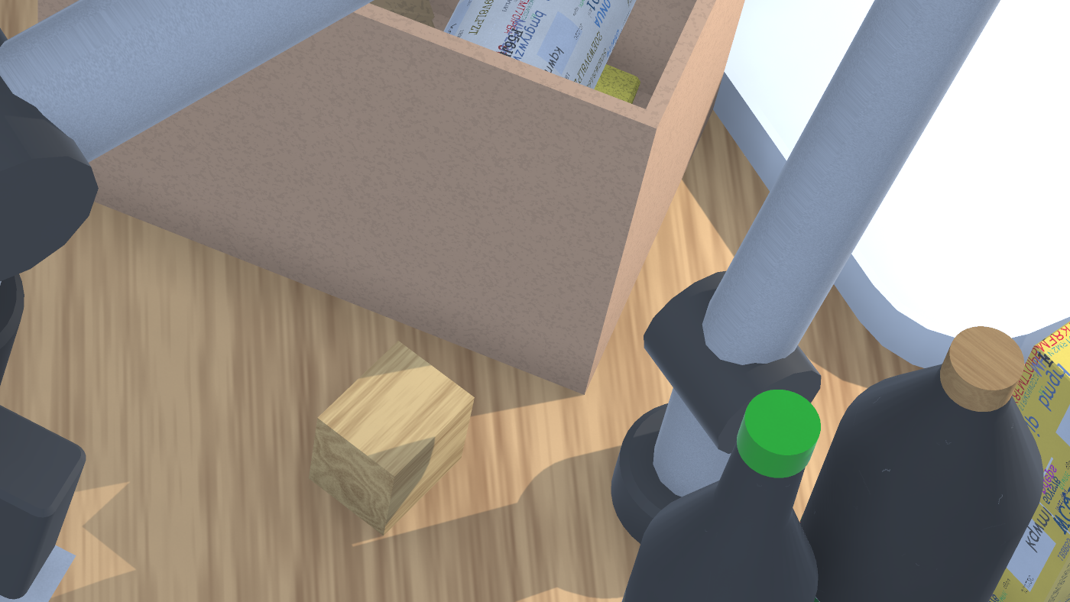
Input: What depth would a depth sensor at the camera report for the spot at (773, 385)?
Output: ~1.42 meters
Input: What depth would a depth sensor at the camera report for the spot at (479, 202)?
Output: ~1.49 meters
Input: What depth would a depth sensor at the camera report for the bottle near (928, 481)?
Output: ~1.27 meters
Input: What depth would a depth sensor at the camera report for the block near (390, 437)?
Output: ~1.49 meters
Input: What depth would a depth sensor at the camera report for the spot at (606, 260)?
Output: ~1.49 meters
